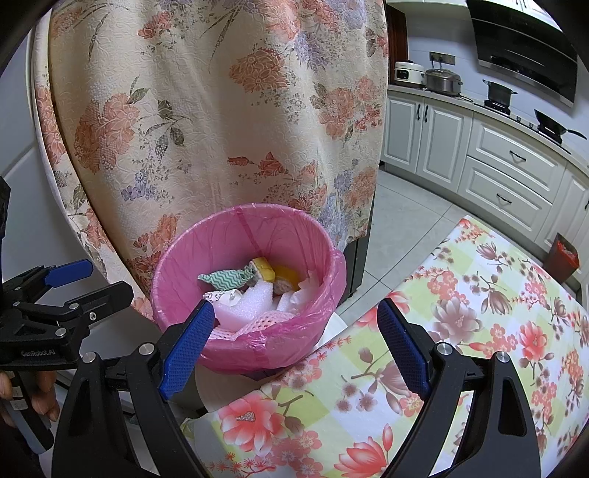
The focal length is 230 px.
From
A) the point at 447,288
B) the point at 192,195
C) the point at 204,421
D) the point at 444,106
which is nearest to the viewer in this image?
the point at 204,421

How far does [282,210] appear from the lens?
34.0 cm

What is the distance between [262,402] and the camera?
0.672ft

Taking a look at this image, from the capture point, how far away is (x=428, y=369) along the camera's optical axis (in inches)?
2.44

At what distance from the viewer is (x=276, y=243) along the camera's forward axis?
1.277ft

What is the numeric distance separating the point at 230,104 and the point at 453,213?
1.632 meters

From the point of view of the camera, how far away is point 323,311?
0.654 feet

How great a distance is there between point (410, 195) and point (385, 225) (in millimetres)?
471

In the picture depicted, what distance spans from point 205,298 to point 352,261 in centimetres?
56.8

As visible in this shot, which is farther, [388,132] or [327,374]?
[388,132]

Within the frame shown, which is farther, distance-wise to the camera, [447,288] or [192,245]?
[192,245]

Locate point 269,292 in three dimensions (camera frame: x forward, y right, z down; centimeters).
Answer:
(35.7, -4.3, 8.0)

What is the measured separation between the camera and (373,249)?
1202mm

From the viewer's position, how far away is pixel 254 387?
9.13 inches

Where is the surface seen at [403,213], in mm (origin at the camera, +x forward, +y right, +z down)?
(1407, 728, -198)

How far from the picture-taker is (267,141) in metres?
0.323

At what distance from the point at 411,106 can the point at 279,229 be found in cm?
162.4

